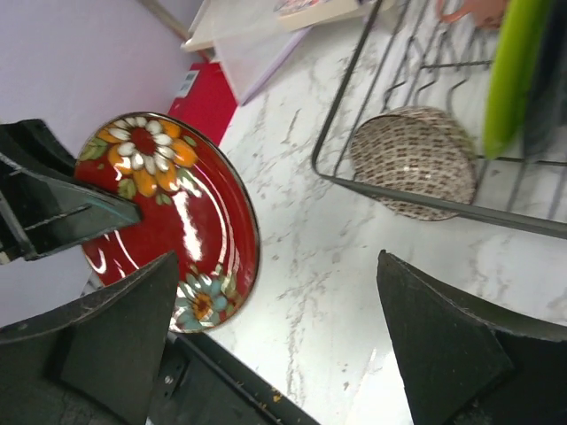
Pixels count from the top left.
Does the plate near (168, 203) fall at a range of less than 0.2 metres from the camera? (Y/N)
N
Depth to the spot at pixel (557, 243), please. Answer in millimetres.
288 millimetres
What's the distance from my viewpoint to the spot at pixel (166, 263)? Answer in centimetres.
13.4 centimetres
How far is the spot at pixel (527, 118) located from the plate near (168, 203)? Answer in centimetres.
25.9 centimetres
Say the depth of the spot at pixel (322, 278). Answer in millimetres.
414 millimetres
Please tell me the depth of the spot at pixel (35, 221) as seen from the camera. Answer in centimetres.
24.9 centimetres
